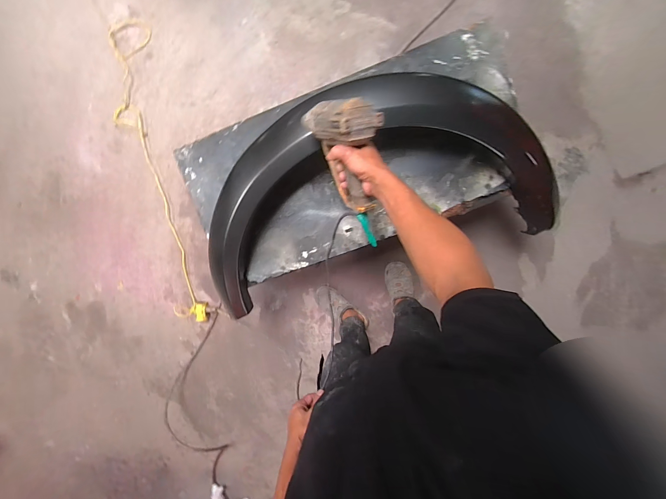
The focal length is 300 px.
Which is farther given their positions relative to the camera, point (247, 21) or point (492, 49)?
point (247, 21)

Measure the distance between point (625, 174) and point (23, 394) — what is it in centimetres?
286.5

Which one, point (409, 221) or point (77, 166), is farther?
point (77, 166)

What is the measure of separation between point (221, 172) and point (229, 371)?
3.142 feet

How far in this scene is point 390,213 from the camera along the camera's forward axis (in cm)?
48.2

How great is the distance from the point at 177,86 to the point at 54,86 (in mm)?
567

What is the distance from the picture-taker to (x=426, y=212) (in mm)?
438

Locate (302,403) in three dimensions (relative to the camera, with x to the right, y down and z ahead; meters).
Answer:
(-0.065, 0.333, 0.640)

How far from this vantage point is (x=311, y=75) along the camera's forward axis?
4.093 feet

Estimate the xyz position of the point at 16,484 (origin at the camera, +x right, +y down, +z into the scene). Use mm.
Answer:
(-1561, 1164, 1462)

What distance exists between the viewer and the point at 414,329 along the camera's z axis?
688mm

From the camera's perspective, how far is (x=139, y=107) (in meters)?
1.305

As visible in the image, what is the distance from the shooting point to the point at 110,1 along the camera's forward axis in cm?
127.8

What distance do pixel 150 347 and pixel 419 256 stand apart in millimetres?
1468

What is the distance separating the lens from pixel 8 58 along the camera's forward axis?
52.05 inches

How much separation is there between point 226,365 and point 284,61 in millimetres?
1370

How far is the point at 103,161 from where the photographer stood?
1.348 metres

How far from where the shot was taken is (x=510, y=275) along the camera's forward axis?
1.272 metres

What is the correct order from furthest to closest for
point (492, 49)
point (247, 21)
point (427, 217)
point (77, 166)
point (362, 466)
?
point (77, 166), point (247, 21), point (492, 49), point (427, 217), point (362, 466)

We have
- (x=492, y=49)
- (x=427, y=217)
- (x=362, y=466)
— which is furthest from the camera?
(x=492, y=49)

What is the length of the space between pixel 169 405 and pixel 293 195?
1.173 m

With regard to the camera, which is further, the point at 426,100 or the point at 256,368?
the point at 256,368

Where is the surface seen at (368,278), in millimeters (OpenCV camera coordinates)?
(158, 128, 1311)
